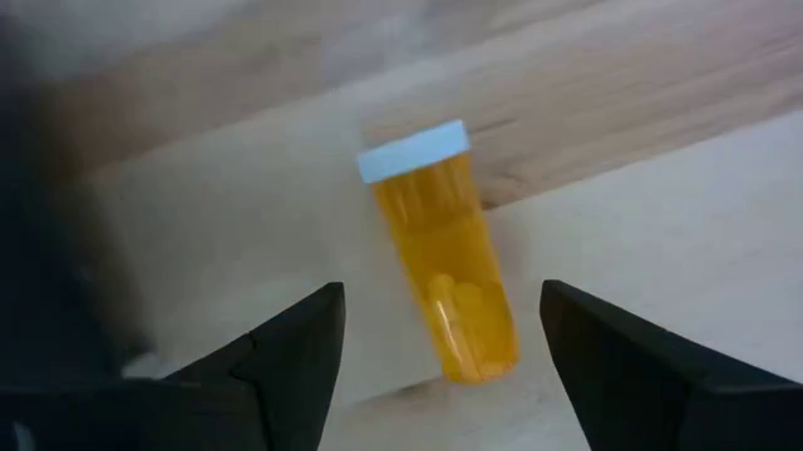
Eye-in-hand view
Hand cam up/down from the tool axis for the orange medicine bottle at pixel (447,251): up
